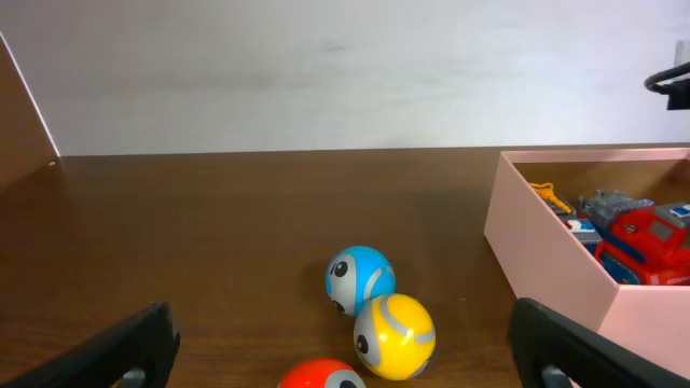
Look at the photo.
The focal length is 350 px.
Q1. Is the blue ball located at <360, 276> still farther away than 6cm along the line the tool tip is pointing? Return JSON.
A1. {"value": true}

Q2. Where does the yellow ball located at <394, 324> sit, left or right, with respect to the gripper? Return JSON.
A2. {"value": "right"}

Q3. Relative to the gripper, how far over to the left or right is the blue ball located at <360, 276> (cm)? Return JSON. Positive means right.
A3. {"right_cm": 1}

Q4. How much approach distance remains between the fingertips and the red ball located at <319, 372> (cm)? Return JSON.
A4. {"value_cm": 7}

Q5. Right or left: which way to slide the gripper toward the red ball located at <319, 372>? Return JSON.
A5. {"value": "left"}

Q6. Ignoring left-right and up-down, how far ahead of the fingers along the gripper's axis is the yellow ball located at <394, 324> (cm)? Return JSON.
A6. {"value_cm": 10}

